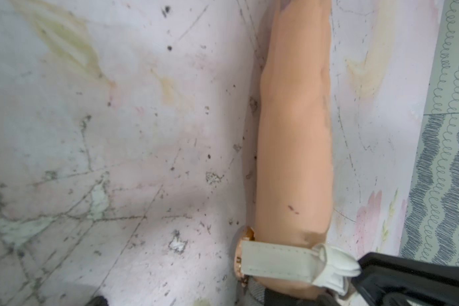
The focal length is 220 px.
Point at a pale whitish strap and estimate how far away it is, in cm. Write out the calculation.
Location: (321, 266)
Endpoints: (242, 250), (358, 274)
Size in pixels = √((358 − 242)² + (274 − 250)²) = 118 px
Physical size ≈ 5.9 cm
Distance from the camera = focal length × physical size ÷ size in pixels = 220 × 5.9 ÷ 118 = 11.0 cm
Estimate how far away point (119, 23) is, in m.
0.083
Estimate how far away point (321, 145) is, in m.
0.116
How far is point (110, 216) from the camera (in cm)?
9.2
